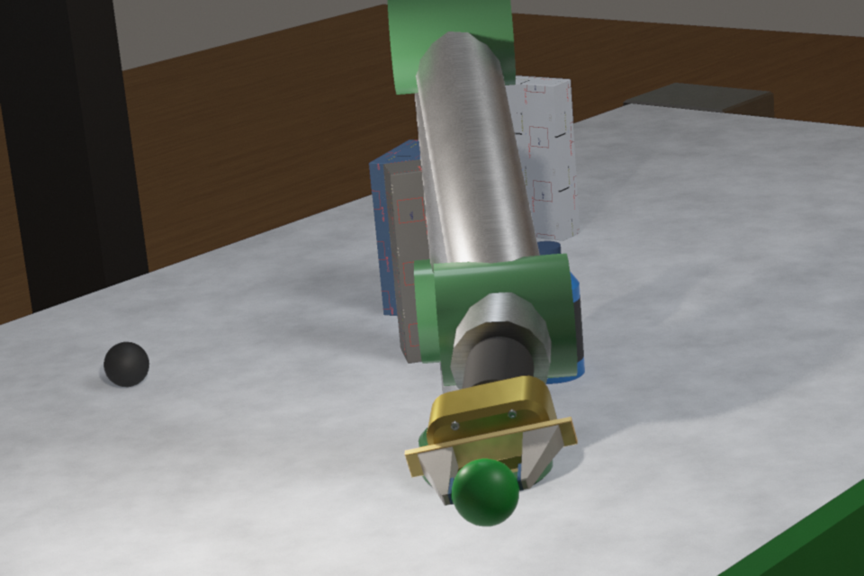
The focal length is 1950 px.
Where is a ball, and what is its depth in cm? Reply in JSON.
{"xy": [485, 492], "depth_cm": 105.3}
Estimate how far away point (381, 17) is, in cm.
789.8
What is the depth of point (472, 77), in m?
1.36
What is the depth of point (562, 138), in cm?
214.0
